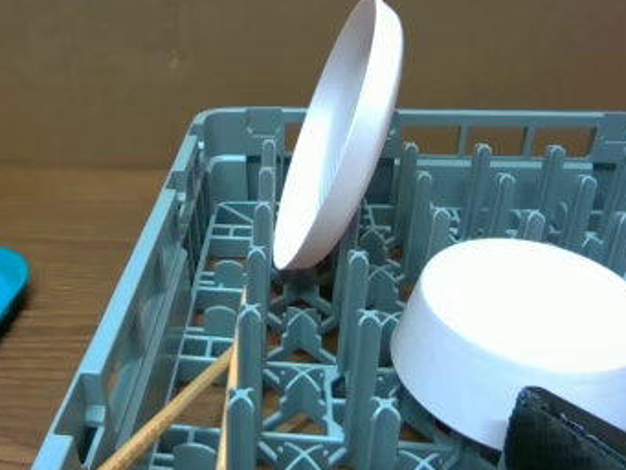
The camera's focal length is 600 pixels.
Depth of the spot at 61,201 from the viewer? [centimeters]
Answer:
55.4 centimetres
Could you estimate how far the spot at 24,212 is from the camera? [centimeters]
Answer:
53.1 centimetres
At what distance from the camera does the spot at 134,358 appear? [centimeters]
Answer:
26.2 centimetres
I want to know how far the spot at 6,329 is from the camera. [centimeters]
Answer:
38.2 centimetres
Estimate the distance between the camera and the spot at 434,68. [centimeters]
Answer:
57.7 centimetres
